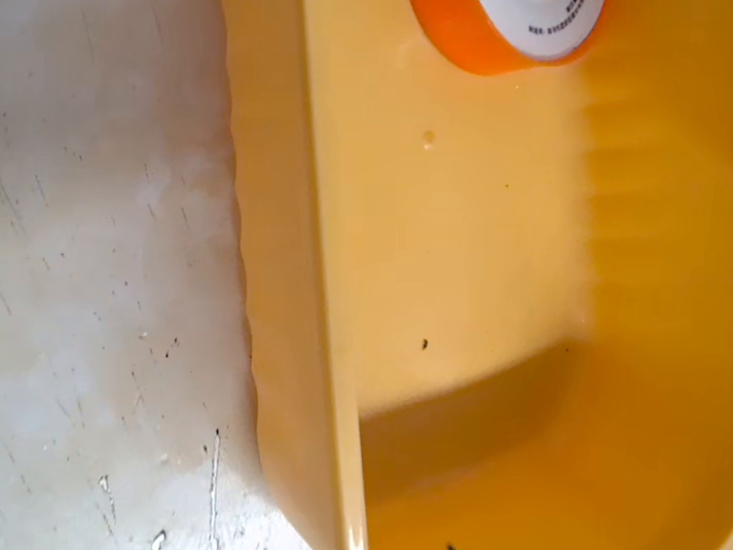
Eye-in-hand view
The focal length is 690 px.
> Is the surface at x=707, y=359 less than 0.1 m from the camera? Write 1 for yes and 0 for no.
0
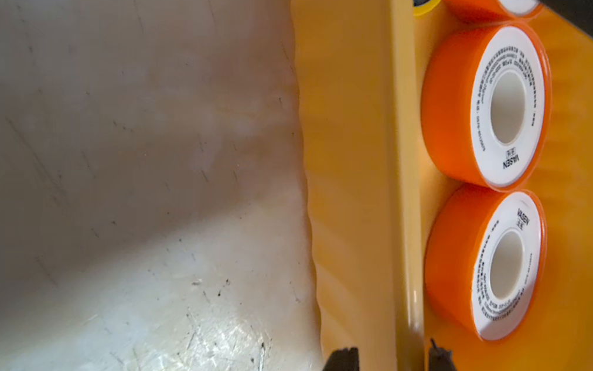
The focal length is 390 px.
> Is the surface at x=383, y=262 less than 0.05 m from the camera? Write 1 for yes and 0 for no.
0
